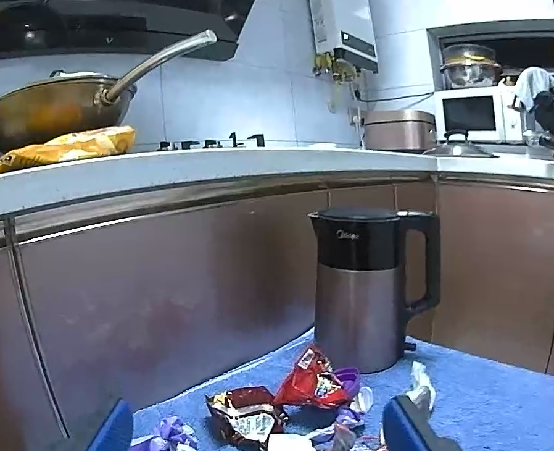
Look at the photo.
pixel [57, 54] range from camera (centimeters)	85
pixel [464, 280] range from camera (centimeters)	114
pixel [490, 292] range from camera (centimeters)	108
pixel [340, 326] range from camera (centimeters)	55
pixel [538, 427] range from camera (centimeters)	34
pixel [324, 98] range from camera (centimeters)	166
